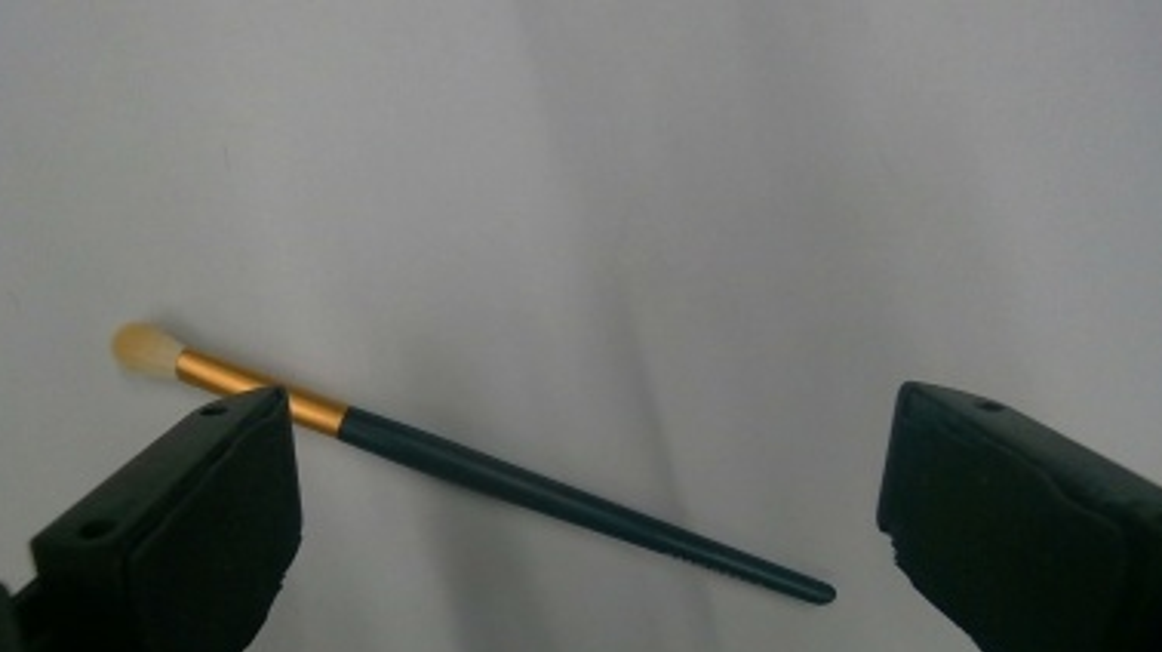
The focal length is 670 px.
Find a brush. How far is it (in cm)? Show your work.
Location: (155, 355)
Edge pixels: (115, 337), (807, 602)
Span in pixels = sqrt((807 - 115)^2 + (602 - 337)^2) = 741 px
Actual span: about 15.7 cm
Depth = focal length * actual span / span in pixels = 670 * 15.7 / 741 = 14.2 cm
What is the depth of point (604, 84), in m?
0.14
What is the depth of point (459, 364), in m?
0.14
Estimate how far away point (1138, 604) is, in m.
0.06
